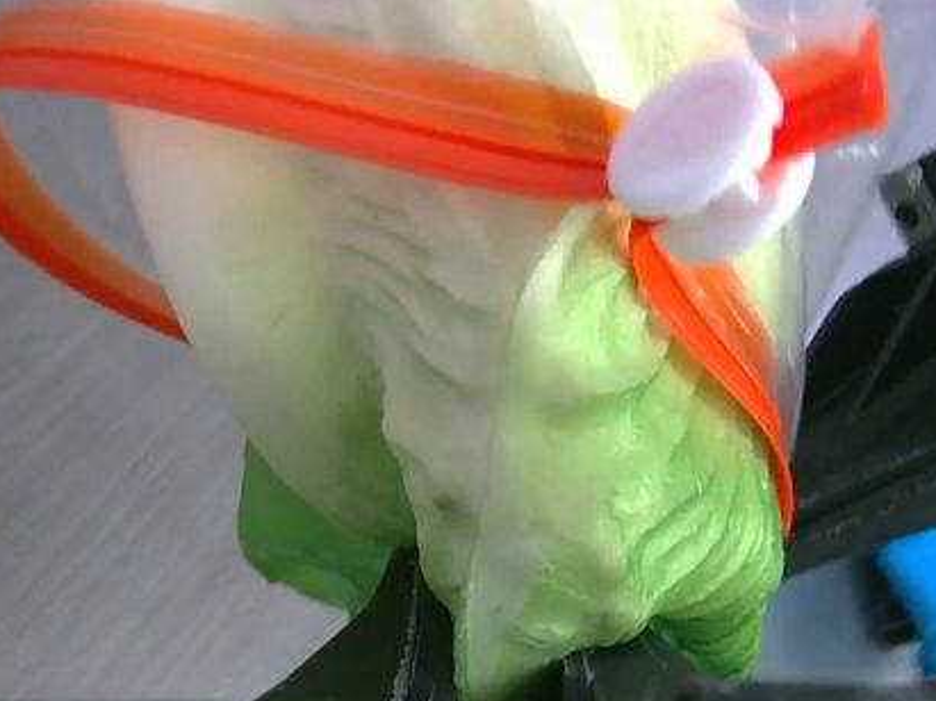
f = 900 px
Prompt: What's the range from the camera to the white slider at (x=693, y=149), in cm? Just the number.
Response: 7.8

